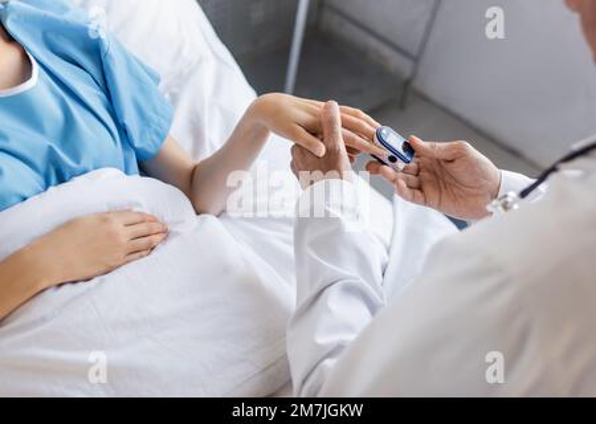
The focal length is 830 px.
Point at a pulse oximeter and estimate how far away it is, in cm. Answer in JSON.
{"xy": [394, 149], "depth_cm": 97.9}
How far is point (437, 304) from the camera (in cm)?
66.6
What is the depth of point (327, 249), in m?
0.866
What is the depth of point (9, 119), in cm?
90.2
